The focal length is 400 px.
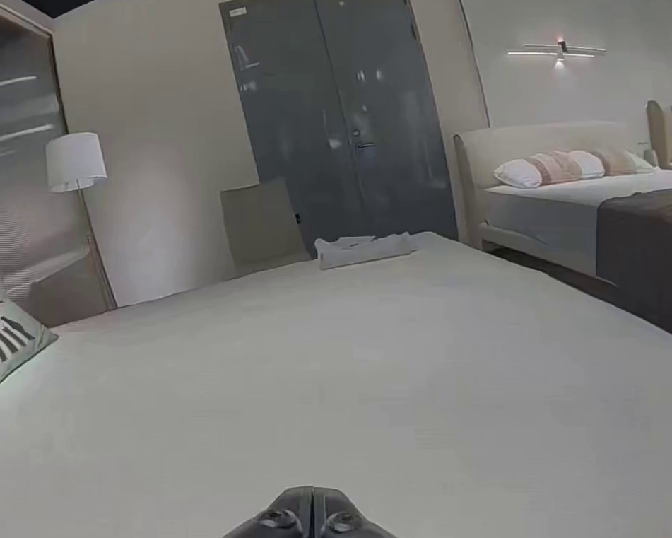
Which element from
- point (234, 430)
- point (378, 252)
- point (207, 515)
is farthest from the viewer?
point (378, 252)

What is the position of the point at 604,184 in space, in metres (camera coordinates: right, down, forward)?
(1.673, -0.569, 2.143)

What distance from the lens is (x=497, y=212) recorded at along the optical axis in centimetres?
270.6

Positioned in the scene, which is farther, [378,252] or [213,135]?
[213,135]

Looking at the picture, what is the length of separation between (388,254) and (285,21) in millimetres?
2414

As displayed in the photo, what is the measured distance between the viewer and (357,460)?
1.273 ft

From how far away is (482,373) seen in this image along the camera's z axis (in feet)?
1.65

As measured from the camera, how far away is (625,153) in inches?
105.75

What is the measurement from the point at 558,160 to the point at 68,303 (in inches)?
138.29

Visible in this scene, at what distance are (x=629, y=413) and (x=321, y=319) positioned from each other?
602 millimetres

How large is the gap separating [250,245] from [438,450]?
5.984 ft

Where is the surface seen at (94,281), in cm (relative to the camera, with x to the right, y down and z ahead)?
(-177.4, 4.9, 261.7)

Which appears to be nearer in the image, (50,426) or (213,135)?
(50,426)

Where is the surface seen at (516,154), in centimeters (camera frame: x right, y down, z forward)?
(139.2, -91.1, 286.1)

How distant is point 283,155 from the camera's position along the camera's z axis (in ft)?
9.56

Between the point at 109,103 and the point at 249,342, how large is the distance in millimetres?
2807

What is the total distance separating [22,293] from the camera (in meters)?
1.75

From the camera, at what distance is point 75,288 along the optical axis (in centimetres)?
234.6

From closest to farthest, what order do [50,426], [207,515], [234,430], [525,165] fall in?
[207,515] < [234,430] < [50,426] < [525,165]

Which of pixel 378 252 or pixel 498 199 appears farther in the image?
pixel 498 199

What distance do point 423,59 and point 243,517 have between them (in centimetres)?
327.6

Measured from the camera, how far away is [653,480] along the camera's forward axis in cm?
25.5

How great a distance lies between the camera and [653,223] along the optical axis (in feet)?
4.17
